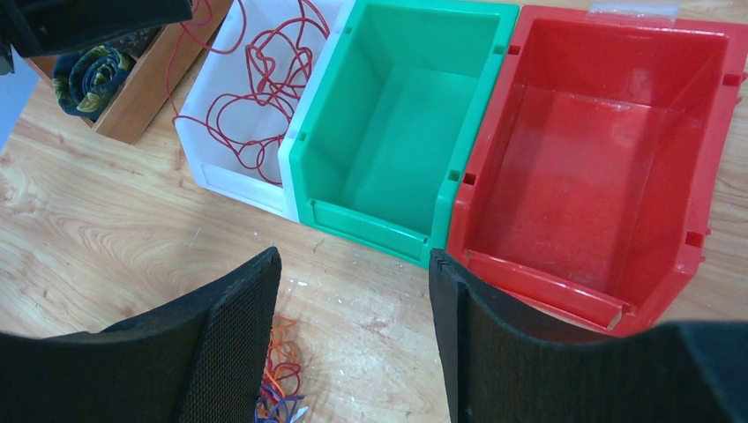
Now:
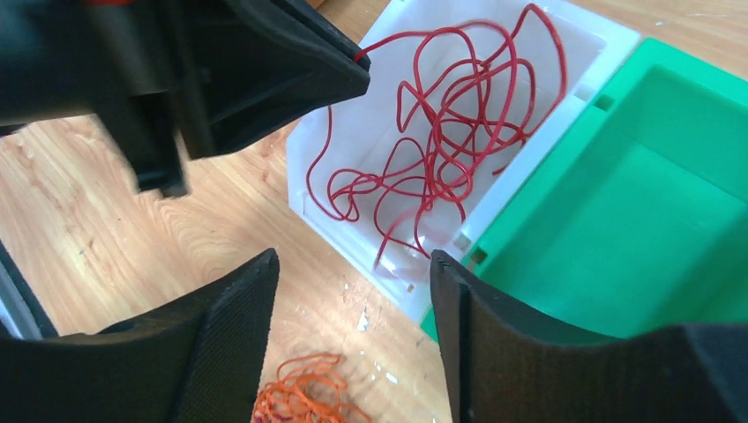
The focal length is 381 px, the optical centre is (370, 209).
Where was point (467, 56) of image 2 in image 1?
[297, 53]
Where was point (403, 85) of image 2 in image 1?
[254, 78]
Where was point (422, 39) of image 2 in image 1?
[254, 43]
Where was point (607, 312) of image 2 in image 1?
[426, 172]
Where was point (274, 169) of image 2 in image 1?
[187, 175]
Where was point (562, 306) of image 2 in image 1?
[398, 181]
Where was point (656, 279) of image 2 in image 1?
[448, 140]
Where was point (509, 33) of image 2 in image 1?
[300, 19]
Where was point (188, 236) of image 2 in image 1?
[129, 251]
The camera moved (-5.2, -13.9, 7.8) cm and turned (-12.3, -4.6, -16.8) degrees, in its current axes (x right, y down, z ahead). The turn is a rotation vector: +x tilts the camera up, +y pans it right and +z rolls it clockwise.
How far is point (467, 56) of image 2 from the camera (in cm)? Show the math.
Match in image 1: (297, 53)
Lens distortion: small
With the camera's turn undone = (297, 53) rotated by (12.3, 4.6, 16.8) degrees = (387, -63)
Shift in y = -63 - 56 = -119 px
Pixels from centre = -63 - 209 = -272 px
Depth = (focal length * move down - pixels from centre * move ahead) / shift = (381 * (-13.9) - (-272) * 7.8) / (-119) = (-5295.9 - (-2121.6)) / (-119) = -3174.3 / (-119) = 26.7 cm
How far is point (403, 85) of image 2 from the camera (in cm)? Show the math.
Match in image 1: (254, 78)
Lens distortion: small
With the camera's turn undone = (254, 78) rotated by (12.3, 4.6, 16.8) degrees = (334, -45)
Shift in y = -45 - 85 = -130 px
Pixels from centre = -45 - 209 = -254 px
Depth = (focal length * move down - pixels from centre * move ahead) / shift = (381 * (-13.9) - (-254) * 7.8) / (-130) = (-5295.9 - (-1981.2)) / (-130) = -3314.7 / (-130) = 25.5 cm
